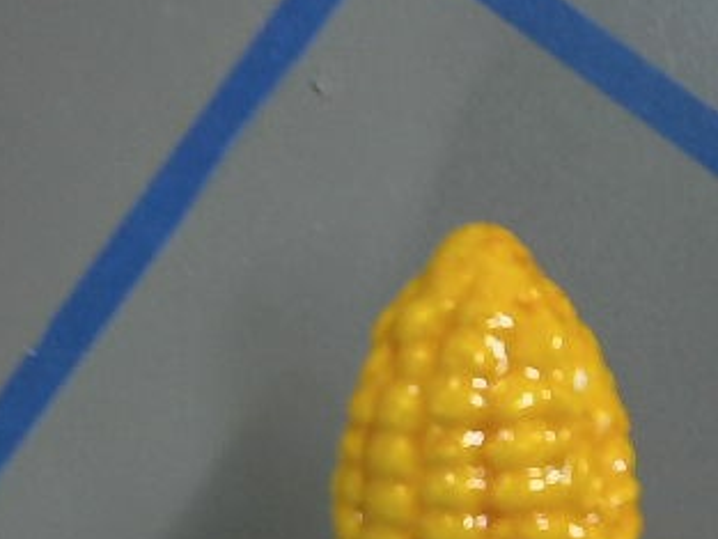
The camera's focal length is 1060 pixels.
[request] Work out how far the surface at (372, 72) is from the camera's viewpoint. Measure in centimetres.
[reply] Roughly 21.7 centimetres.
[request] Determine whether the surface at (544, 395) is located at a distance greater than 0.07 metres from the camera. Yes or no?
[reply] Yes.
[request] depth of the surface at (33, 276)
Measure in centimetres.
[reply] Roughly 22.1 centimetres.
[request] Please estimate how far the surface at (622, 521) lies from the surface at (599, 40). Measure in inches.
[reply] Roughly 4.4 inches.
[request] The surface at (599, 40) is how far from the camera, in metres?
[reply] Roughly 0.213 metres.
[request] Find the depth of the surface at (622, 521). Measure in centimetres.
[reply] Roughly 13.5 centimetres.
